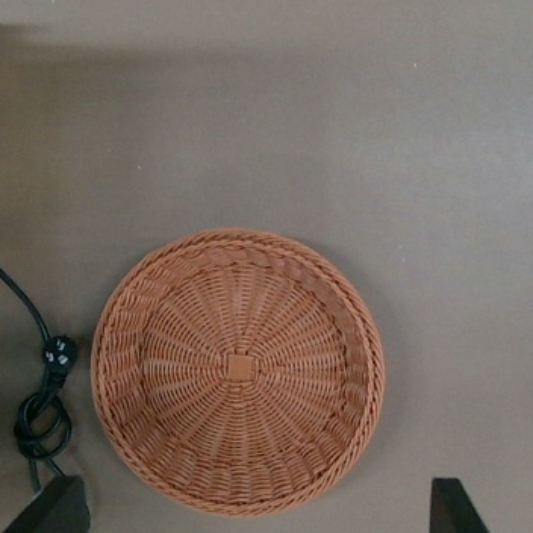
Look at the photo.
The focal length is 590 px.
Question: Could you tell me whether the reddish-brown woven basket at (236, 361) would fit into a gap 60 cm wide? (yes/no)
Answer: yes

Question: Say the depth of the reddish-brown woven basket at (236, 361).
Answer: Estimated at 61.8 cm.

